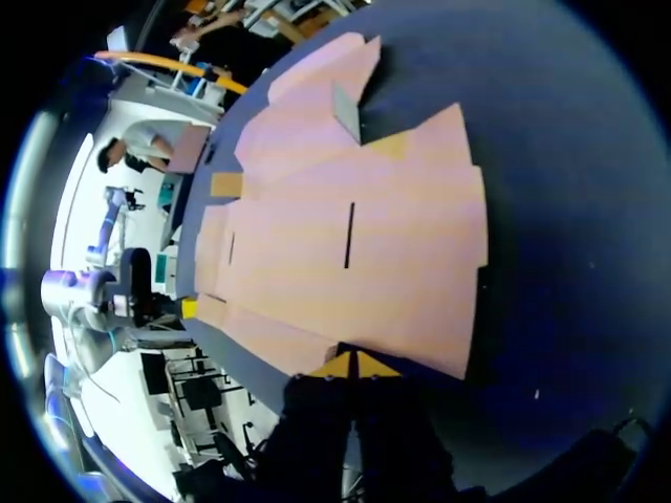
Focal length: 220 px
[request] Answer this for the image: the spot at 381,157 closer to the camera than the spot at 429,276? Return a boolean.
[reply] false
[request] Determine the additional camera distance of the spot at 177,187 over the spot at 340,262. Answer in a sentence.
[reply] Subtracting the depth of the spot at 340,262 from that of the spot at 177,187 gives 91.6 centimetres.
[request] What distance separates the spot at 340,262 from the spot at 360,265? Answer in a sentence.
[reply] The distance of the spot at 340,262 from the spot at 360,265 is about 1.6 centimetres.
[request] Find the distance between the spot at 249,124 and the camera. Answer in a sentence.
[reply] The camera sees the spot at 249,124 at a depth of 26.9 centimetres.
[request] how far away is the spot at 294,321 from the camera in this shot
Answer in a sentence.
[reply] The distance from the camera to the spot at 294,321 is 16.4 centimetres.
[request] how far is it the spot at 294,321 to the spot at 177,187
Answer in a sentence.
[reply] The Euclidean distance from the spot at 294,321 to the spot at 177,187 measures 155.2 centimetres.
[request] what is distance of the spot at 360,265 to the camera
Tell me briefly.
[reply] The camera depth at the spot at 360,265 is 13.3 centimetres.
